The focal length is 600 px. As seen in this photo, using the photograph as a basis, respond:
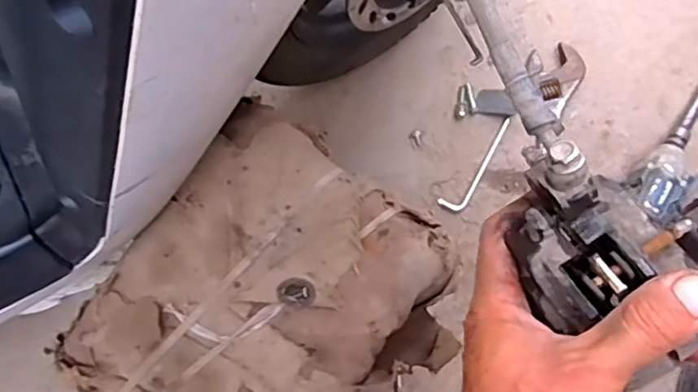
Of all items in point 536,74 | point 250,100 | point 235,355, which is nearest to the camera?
point 235,355

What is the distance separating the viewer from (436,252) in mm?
473

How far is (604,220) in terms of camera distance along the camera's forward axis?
0.888ft

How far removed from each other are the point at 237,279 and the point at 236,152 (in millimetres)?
102

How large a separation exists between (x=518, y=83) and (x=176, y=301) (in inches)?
11.75

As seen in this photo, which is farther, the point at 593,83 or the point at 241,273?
the point at 593,83

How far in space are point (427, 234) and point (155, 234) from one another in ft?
0.695

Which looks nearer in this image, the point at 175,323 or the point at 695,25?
the point at 175,323

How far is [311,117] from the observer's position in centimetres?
73.6

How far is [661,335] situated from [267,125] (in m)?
0.341

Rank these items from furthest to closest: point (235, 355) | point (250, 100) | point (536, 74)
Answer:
point (536, 74) → point (250, 100) → point (235, 355)

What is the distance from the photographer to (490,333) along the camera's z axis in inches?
10.45

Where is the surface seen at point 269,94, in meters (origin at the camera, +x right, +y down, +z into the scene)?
(-0.098, -0.126, 0.746)

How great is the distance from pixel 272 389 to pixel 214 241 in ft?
0.390

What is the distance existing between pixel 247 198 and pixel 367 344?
144 mm

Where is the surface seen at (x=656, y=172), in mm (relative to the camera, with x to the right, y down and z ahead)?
(348, -27, 681)

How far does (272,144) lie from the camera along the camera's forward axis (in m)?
0.484

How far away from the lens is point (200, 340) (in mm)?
442

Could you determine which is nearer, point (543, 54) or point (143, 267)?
point (143, 267)

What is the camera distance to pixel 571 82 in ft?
2.431

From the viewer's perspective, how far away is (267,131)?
49.1 centimetres

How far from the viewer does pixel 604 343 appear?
9.31 inches

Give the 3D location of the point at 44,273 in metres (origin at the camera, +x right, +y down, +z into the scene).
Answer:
(-0.198, 0.050, 0.390)
